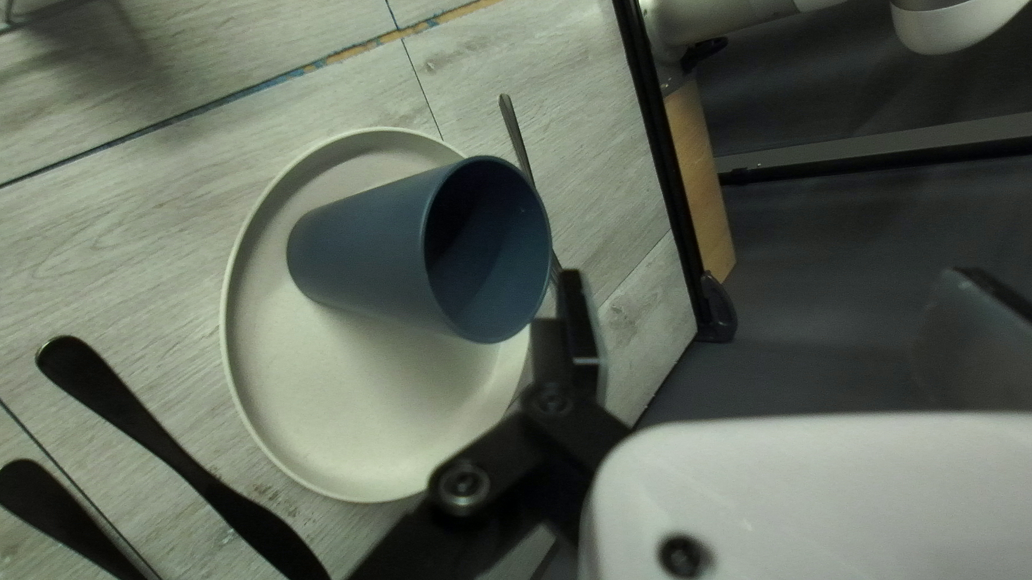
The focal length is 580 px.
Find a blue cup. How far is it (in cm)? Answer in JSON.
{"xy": [410, 256], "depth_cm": 25.2}
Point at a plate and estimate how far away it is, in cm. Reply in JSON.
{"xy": [367, 393], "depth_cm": 39.9}
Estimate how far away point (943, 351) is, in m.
0.139
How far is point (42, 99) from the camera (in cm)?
27.0
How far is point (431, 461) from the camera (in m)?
0.430
